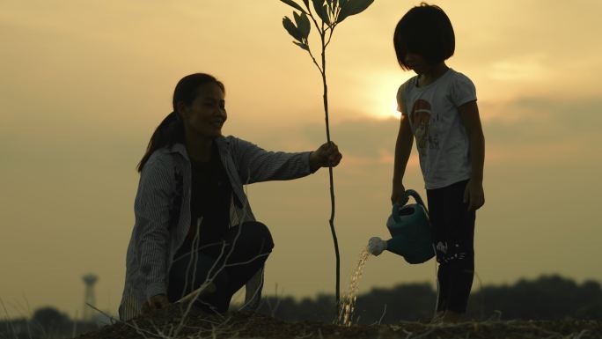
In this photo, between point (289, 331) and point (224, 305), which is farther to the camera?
point (224, 305)

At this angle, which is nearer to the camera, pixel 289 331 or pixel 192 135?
pixel 289 331

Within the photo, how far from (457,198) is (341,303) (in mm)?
866

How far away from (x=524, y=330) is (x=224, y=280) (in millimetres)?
2454

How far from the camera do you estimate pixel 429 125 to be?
885 cm

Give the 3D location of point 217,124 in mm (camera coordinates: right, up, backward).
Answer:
(-441, 238, -9172)

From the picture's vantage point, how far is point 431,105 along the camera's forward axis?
882 cm

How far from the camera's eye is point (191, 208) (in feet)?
30.9

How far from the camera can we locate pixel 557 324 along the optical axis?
754 centimetres

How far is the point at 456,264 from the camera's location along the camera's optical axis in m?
8.86

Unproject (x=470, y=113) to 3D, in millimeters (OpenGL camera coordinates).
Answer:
(842, 280, -8593)

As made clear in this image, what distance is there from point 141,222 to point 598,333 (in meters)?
2.88

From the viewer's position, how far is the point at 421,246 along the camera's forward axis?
30.7 feet

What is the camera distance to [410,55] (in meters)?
8.78

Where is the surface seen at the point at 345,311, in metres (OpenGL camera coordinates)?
(0.23, -0.74, -9.03)

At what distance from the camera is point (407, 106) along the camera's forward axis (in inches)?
366

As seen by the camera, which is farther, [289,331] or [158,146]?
[158,146]

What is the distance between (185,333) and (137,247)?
3.54 ft

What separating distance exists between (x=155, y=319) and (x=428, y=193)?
1622 millimetres

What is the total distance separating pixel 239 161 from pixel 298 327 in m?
2.04

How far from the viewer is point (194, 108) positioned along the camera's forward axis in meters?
9.17
